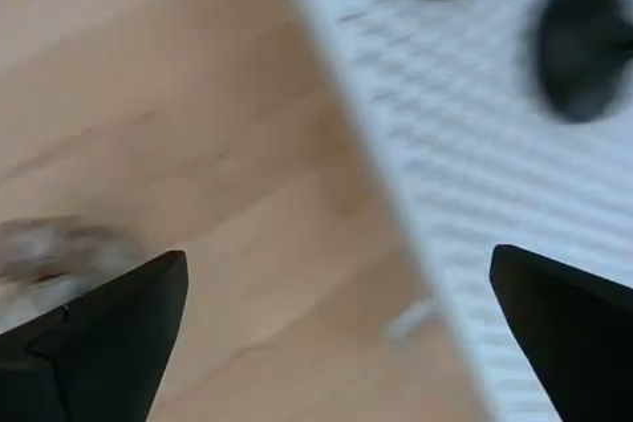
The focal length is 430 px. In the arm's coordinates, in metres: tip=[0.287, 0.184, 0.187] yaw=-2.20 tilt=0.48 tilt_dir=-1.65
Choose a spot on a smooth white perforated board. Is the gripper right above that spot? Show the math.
Smooth white perforated board: pixel (592, 194)
Where the gripper would land: (198, 190)
Error right in the image ≈ 0.174 m
Error up in the image ≈ 0.003 m
Image right, in the arm's axes = (cos(yaw), sin(yaw)) = (cos(-2.20), sin(-2.20)) = (-0.589, -0.808)
Image up, in the arm's axes = (-sin(yaw), cos(yaw)) = (0.808, -0.589)
Move = error right × image right + error up × image up = 0.174 × (-0.589, -0.808) + 0.003 × (0.808, -0.589) = (-0.100, -0.142) m
New position = tip + move = (0.287, 0.184) + (-0.100, -0.142) = (0.187, 0.042) m
Length of the move = √((-0.100)² + (-0.142)²) = 0.174 m
Lined up (within 0.02 m)? 0.174 ≥ 0.02, so no
